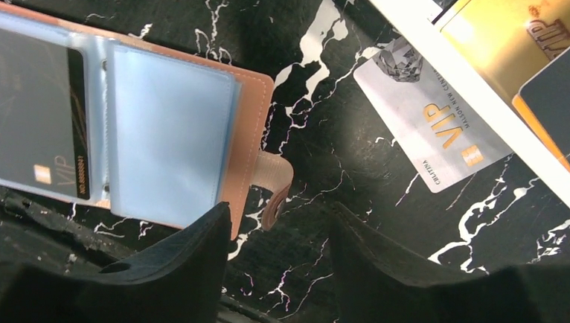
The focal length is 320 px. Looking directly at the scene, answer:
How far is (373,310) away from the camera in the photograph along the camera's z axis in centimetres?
7.3

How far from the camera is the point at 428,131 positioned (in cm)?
16.5

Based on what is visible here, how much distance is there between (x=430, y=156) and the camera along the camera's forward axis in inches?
6.76

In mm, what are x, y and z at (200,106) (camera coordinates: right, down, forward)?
(-40, -26, 152)

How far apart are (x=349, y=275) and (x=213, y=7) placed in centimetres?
12.4

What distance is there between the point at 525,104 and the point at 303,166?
102 mm

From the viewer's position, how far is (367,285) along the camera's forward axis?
76mm

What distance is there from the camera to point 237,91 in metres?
0.151

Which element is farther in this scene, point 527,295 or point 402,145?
point 402,145

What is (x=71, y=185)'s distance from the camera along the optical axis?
0.585 ft

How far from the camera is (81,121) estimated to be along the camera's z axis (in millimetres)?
159

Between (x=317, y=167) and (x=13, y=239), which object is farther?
(x=13, y=239)

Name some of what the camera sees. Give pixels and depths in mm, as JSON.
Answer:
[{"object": "gold-orange card", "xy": [518, 30], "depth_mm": 121}, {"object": "black card", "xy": [33, 126], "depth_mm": 161}, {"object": "pale VIP card", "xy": [431, 126], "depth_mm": 164}, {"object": "dark card", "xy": [561, 88], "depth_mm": 116}, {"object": "light blue card", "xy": [164, 133], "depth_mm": 160}]

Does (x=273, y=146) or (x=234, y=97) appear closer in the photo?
(x=234, y=97)

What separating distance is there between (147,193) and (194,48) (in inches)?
3.26

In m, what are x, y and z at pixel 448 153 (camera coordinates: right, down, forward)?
(0.086, -0.004, 0.170)

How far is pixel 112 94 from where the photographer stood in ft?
0.499

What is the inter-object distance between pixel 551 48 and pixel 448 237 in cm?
11.6
